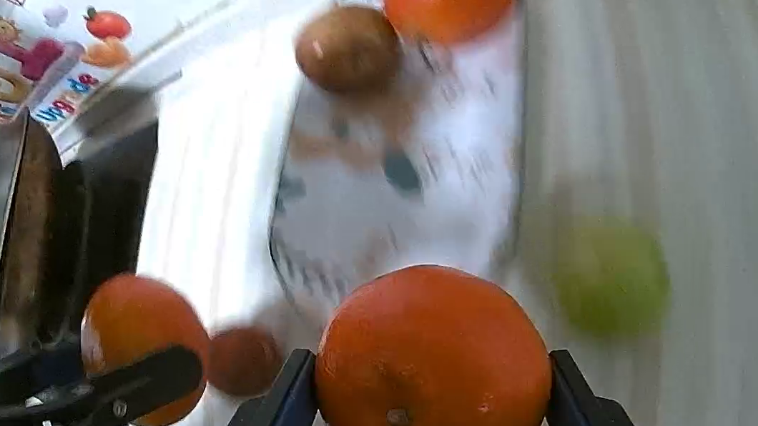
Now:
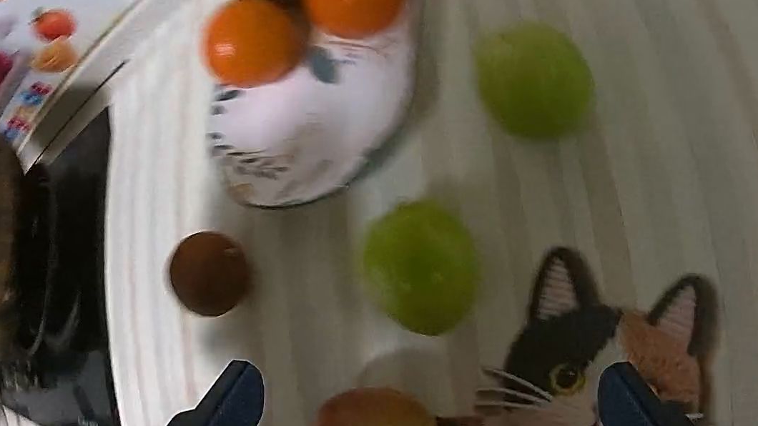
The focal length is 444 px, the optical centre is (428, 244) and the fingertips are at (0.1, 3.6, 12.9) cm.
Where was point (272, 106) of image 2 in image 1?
[342, 212]
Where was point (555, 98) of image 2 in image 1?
[623, 311]
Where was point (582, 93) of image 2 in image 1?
[652, 307]
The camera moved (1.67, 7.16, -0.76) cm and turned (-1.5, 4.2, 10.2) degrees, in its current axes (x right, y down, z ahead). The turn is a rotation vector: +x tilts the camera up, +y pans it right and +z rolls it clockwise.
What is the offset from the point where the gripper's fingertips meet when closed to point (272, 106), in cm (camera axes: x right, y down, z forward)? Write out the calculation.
Same point in image 1: (342, 212)
Lens distortion: too large to triangulate
Estimated depth: about 28.2 cm
Right of the camera: about -10.8 cm
Down from the camera: about -9.6 cm
From the fingertips = (right, down, depth) - fingertips = (-10.8, -9.6, 28.2) - (0.1, 3.6, 12.9) = (-10.9, -13.2, 15.3) cm
Would closing now pinch that exact spot? no
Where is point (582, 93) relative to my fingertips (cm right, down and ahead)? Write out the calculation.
Same point in image 1: (652, 307)
Lens distortion: too large to triangulate
Estimated depth: about 17.9 cm
Right of the camera: about 6.8 cm
Down from the camera: about -6.6 cm
From the fingertips = (right, down, depth) - fingertips = (6.8, -6.6, 17.9) - (0.1, 3.6, 12.9) = (6.7, -10.2, 5.0) cm
Would closing now pinch that exact spot? no
